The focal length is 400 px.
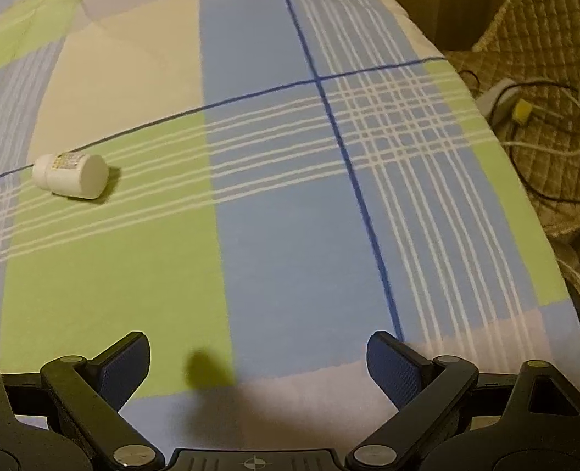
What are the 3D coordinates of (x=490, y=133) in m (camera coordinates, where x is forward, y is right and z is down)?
(0.225, 0.123, -0.062)

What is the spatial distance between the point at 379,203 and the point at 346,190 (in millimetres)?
20

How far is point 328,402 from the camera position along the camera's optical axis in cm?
17.2

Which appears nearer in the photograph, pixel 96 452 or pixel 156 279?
pixel 96 452

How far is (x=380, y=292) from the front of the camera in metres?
0.19

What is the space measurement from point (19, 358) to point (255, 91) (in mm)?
226

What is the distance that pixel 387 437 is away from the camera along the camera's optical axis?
63mm

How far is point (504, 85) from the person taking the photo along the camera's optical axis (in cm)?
59.1

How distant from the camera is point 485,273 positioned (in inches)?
7.43

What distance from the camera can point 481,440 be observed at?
5.8cm

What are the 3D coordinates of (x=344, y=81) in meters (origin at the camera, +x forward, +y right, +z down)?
(0.256, 0.037, -0.101)

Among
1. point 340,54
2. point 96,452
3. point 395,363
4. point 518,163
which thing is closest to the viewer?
point 96,452

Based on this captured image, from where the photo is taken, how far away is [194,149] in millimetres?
246

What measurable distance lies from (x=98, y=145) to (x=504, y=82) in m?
0.63

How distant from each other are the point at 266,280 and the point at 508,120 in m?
0.60

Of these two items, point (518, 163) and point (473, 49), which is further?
point (473, 49)

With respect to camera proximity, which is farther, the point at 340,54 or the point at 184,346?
the point at 340,54

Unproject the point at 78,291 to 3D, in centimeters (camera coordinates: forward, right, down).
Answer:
(21.1, -12.0, 3.2)

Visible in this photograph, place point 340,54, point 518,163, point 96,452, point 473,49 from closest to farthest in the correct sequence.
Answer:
point 96,452
point 340,54
point 518,163
point 473,49

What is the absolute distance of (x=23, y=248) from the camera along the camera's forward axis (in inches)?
9.08

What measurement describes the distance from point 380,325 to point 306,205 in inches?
2.94

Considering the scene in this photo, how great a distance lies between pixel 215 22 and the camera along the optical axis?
30.5cm

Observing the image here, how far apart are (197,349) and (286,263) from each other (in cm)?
6.1
